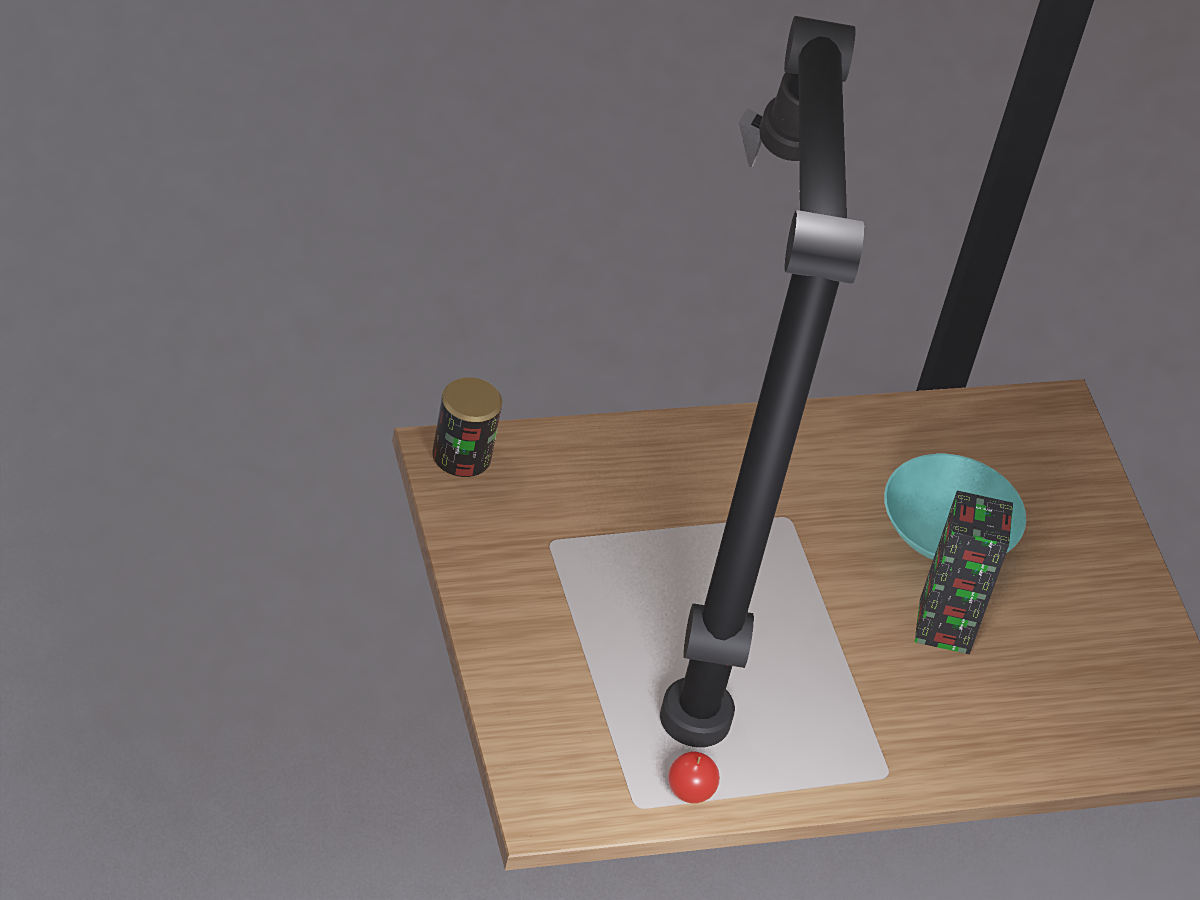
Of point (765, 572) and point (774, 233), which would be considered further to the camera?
point (774, 233)

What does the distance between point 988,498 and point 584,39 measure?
2.401m

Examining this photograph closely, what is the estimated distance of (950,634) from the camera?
4.233 meters

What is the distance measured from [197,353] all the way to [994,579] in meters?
1.923

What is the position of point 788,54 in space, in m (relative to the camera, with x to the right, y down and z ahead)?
(0.215, -0.451, 3.989)

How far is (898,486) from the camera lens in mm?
4383

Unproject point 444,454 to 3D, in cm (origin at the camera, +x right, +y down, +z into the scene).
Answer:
(-19.1, 0.6, 430.1)

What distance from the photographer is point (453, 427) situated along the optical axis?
13.978 ft

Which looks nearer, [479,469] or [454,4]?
[479,469]

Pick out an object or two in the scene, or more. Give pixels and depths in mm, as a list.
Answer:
- can (467, 427): 4252 mm

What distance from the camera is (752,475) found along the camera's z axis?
3786 millimetres

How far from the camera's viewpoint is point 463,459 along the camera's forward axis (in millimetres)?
4294

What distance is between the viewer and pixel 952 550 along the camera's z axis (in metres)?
4.127

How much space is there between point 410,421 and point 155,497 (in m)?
0.449

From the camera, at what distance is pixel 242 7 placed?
20.592ft

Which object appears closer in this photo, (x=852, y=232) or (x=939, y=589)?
(x=852, y=232)

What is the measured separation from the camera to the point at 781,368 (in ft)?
12.043

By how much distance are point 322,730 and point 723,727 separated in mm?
1259
